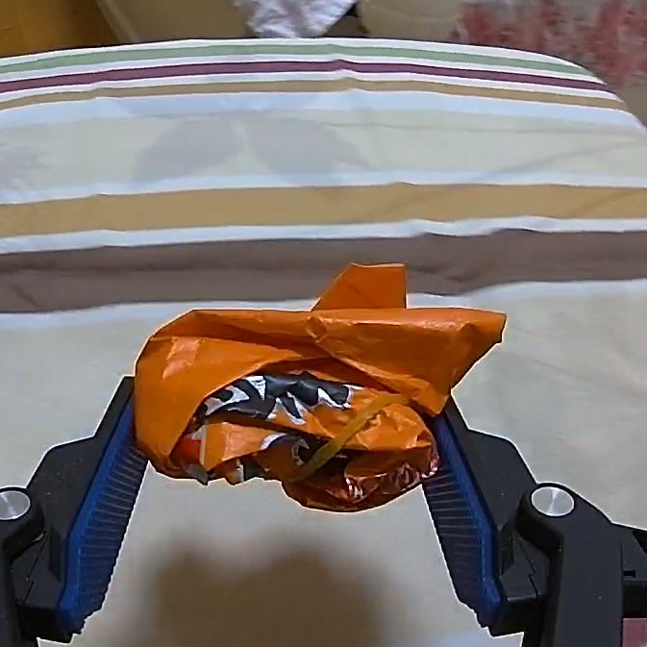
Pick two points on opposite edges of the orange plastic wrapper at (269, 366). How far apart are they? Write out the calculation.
Real size ≈ 5.2 cm
Endpoints: (149, 340), (445, 406)
Size in the image = √((445 - 149)² + (406 - 340)²) = 303 px
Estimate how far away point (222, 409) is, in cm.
8.6
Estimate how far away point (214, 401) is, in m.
0.087
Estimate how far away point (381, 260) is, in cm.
21.3
